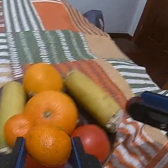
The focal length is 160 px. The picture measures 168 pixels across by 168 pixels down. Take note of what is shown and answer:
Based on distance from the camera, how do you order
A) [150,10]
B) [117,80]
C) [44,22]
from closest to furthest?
[117,80]
[44,22]
[150,10]

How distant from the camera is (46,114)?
6.84 inches

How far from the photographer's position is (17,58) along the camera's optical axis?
32.1 centimetres

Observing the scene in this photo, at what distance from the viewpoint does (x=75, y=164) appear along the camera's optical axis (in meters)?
0.092

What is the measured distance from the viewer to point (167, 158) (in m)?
0.232

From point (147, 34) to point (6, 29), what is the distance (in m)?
1.967

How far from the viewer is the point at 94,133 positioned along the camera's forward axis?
177 mm

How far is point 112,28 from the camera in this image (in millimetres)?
1972

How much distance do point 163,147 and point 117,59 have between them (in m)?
0.275

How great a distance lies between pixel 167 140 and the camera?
26.3cm

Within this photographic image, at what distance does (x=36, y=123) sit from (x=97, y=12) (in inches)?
55.03

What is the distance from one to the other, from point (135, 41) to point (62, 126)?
220.3 centimetres

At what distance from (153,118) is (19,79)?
0.707ft

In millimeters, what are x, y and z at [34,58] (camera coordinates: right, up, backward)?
(-102, 55, -335)

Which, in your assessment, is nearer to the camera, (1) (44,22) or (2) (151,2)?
(1) (44,22)

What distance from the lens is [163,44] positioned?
5.952 feet

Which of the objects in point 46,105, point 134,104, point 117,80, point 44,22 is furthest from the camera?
point 44,22

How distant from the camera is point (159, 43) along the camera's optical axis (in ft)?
6.109

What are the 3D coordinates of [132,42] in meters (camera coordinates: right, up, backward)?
(0.699, 0.583, -2.192)

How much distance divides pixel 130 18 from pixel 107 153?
217.9cm

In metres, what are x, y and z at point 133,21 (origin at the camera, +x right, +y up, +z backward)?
(0.713, 0.860, -2.076)

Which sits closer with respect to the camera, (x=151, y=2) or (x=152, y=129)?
(x=152, y=129)
